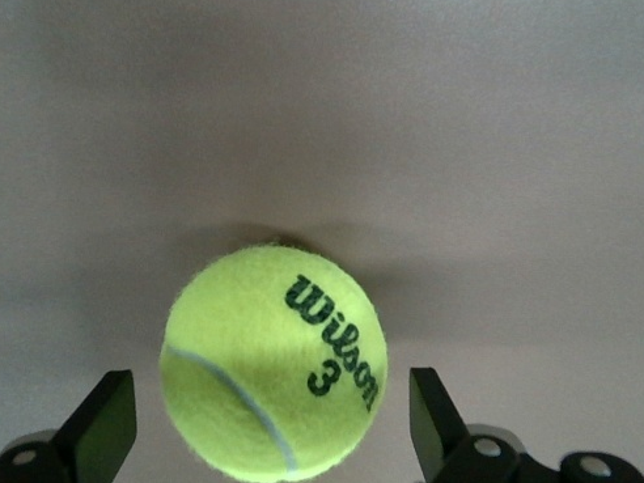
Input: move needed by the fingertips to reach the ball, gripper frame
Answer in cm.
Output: right: 0.3 centimeters, up: 2.4 centimeters and back: 3.3 centimeters
